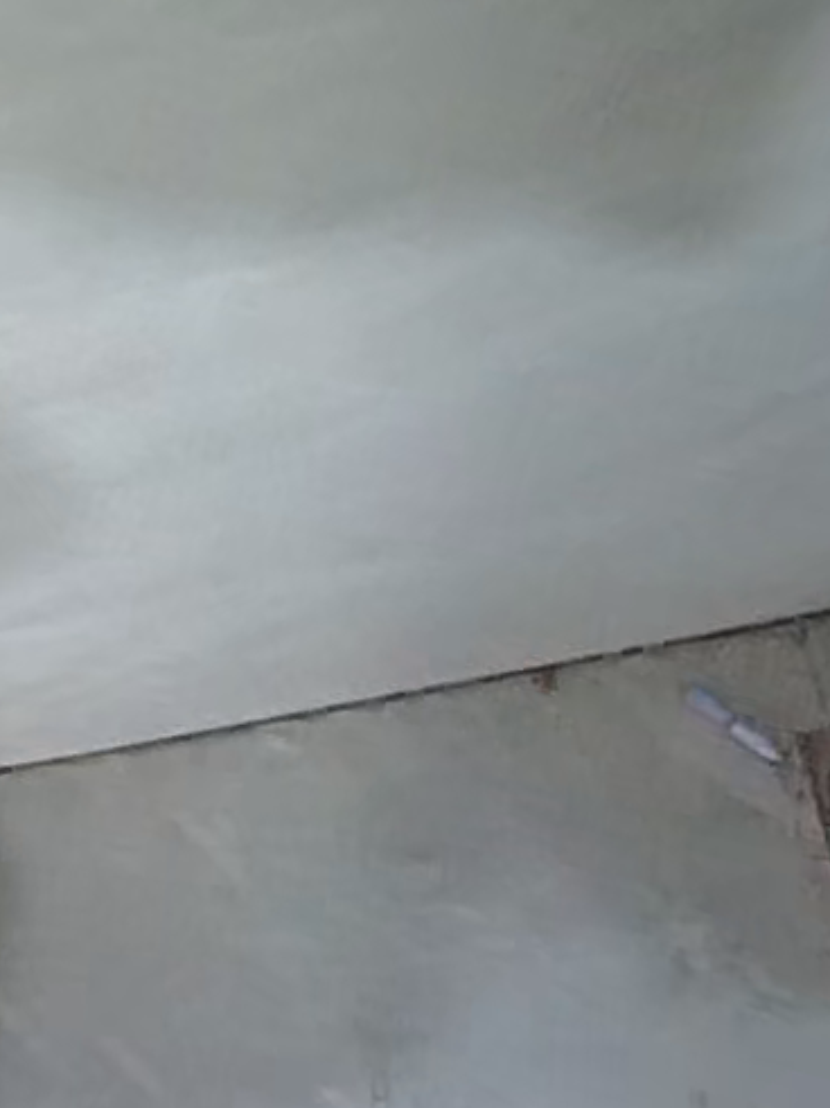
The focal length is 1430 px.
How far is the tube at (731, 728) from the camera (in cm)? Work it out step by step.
Edge pixels: (686, 692), (783, 761)
Physical size ≈ 8.1 cm
Apparent size = √((783 - 686)² + (761 - 692)²) = 119 px
Distance from the camera = focal length · physical size / apparent size = 1430 · 8.1 / 119 = 97.3 cm
